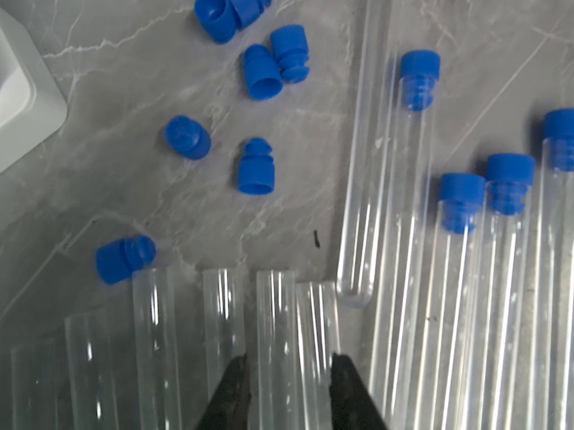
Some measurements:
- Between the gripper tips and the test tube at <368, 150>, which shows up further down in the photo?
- the gripper tips
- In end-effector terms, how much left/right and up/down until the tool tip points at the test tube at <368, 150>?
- right: 3.0 centimetres / up: 2.5 centimetres
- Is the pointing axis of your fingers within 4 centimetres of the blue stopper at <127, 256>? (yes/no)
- no
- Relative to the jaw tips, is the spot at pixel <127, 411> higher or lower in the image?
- lower
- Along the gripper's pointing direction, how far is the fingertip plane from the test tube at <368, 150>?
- 7.9 centimetres
